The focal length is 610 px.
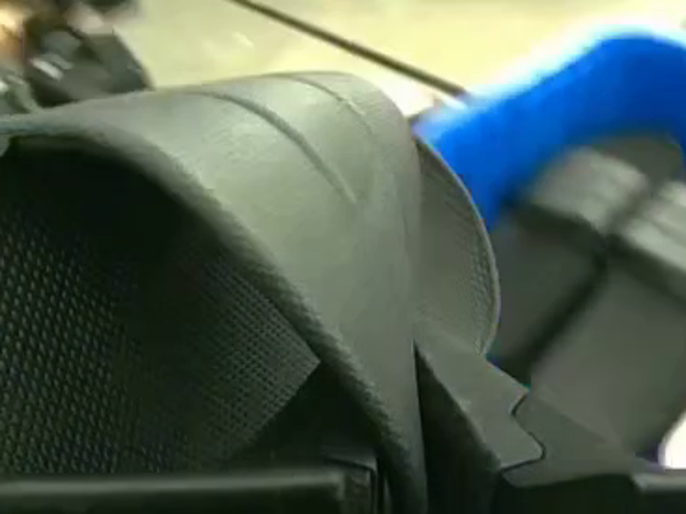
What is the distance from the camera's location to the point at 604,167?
1.697 feet

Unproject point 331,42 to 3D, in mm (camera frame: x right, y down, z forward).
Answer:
(-56, -1090, 3046)

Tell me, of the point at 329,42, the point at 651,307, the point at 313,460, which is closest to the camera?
the point at 313,460

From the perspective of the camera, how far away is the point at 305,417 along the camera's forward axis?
0.068 m

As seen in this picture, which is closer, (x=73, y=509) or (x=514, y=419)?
(x=73, y=509)

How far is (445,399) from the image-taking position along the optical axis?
0.077 meters

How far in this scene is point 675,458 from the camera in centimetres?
39.4

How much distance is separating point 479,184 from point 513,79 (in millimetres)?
93

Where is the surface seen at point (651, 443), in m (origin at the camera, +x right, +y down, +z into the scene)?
(0.207, 0.125, 0.408)

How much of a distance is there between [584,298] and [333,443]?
46.2 cm

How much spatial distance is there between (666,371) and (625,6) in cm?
312.8

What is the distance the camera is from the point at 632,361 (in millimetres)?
437

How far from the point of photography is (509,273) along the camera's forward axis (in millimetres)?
515

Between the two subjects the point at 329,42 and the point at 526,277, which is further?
the point at 329,42

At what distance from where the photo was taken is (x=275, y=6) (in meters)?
3.398

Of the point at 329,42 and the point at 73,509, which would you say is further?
the point at 329,42

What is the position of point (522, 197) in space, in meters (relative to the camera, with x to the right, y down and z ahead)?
(0.156, -0.052, 0.527)

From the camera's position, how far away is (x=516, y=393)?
7.5 centimetres

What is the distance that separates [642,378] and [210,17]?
3.389 m

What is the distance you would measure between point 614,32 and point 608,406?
337 millimetres

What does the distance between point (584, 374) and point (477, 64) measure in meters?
2.530

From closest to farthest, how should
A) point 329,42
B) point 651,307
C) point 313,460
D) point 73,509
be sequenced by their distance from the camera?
1. point 73,509
2. point 313,460
3. point 651,307
4. point 329,42

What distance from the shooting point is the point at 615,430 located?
0.417m
